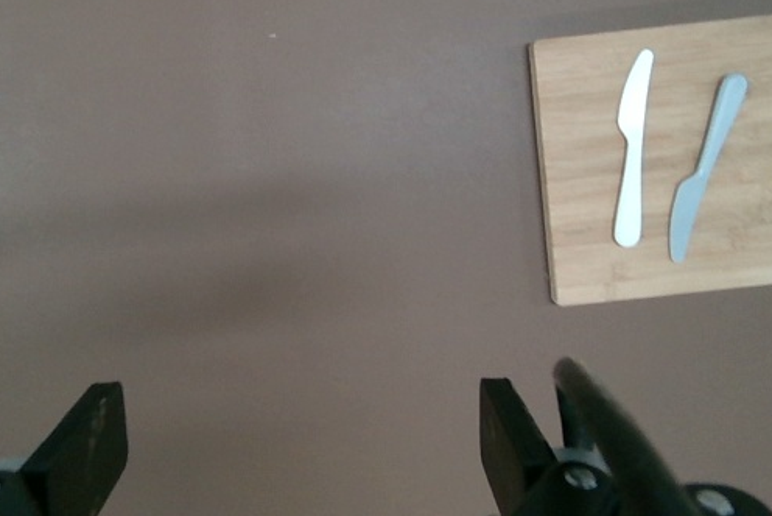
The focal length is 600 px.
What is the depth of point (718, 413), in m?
0.55
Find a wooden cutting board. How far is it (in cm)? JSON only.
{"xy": [764, 229], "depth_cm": 53.5}
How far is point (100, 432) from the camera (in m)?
0.13
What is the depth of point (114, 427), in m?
0.14
